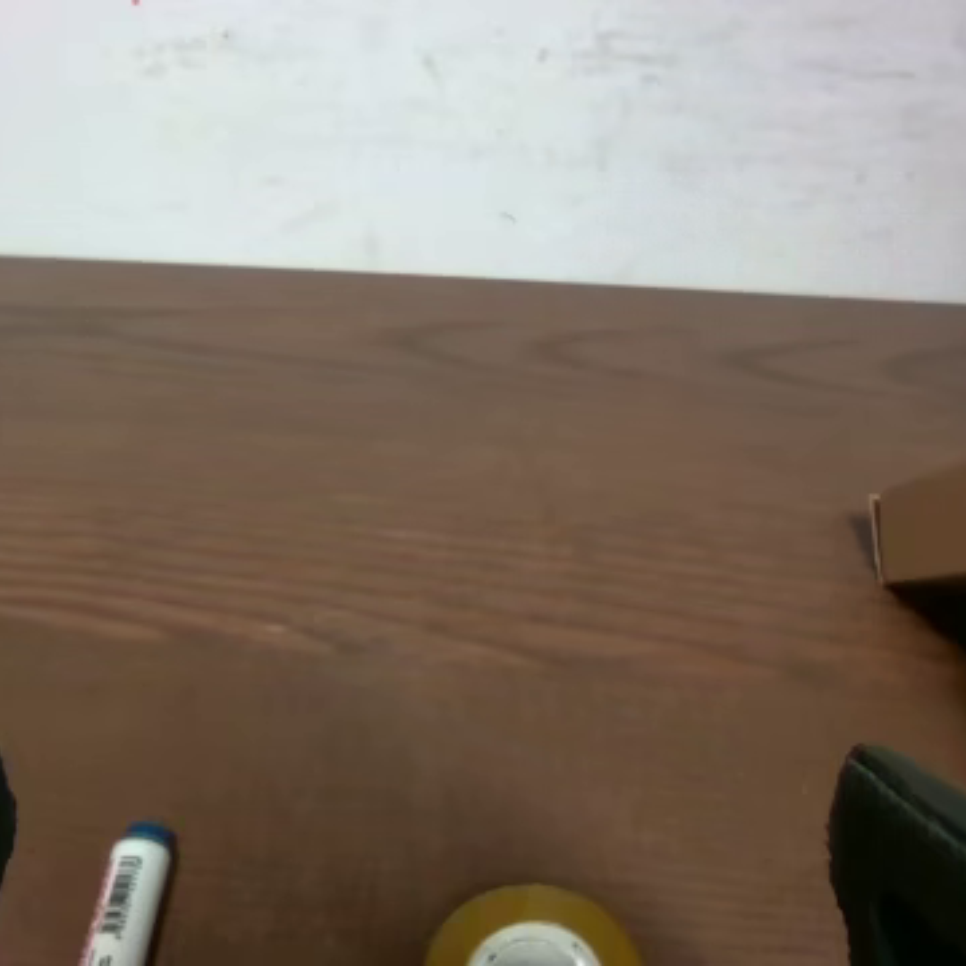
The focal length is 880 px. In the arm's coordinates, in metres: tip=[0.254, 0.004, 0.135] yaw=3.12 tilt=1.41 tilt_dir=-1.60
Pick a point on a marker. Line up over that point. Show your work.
Marker: at (122, 900)
Spot straight below the gripper: below the picture
Offset right in the picture ≈ -0.068 m
Offset up in the picture ≈ 0.060 m
Picture right, in the arm's axes = (cos(yaw), sin(yaw)) = (cos(3.12), sin(3.12)) = (-1.000, 0.022)
Picture up, in the arm's axes = (-sin(yaw), cos(yaw)) = (-0.022, -1.000)
Move = offset right × picture right + offset up × picture up = -0.068 × (-1.000, 0.022) + 0.060 × (-0.022, -1.000) = (0.067, -0.061) m
New position = tip + move = (0.254, 0.004) + (0.067, -0.061) = (0.321, -0.057) m
Length of the move = √(0.067² + (-0.061)²) = 0.091 m
Lined up already (within 0.02 m)? 0.091 ≥ 0.02, so no
